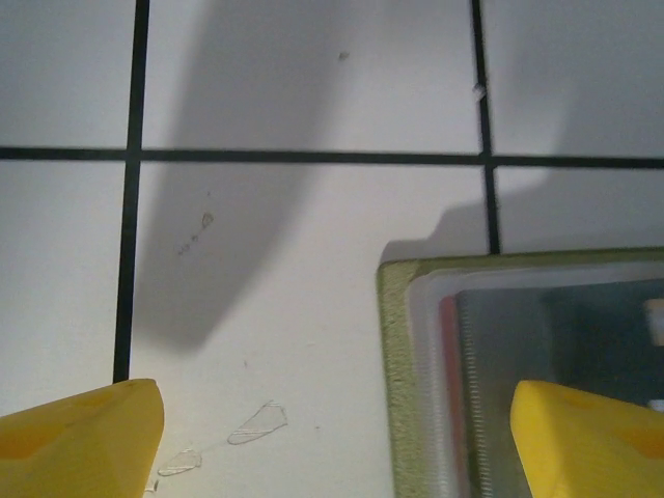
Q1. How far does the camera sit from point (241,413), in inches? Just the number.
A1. 4.1

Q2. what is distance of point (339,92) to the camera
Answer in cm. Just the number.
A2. 11.8

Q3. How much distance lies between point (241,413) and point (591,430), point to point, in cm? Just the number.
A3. 7.6

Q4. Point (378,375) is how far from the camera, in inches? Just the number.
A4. 4.2

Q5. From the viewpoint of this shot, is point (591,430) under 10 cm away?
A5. Yes

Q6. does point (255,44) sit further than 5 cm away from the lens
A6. Yes

